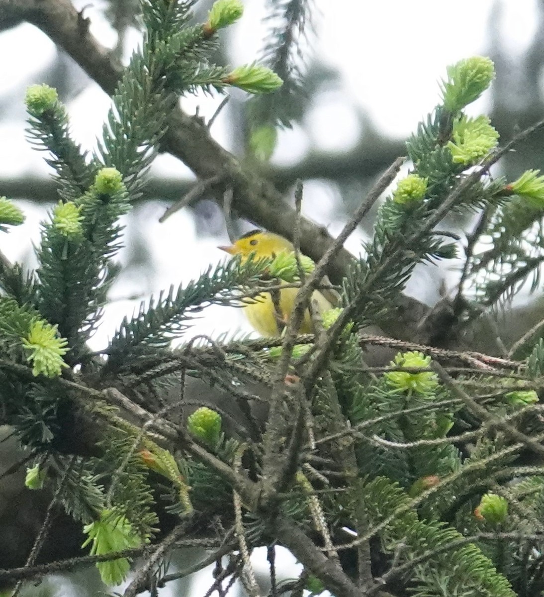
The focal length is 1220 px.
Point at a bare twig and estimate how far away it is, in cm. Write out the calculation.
Location: (192, 196)
Edge pixels: (158, 220), (220, 175)
Span in pixels = √((220 - 158)² + (220 - 175)²) = 77 px
Physical span ≈ 4.1 cm
Depth = focal length × physical span / span in pixels = 1220 × 4.1 / 77 = 65.0 cm
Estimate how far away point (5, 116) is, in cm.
80.2
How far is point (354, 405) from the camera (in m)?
0.489
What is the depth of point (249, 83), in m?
0.495
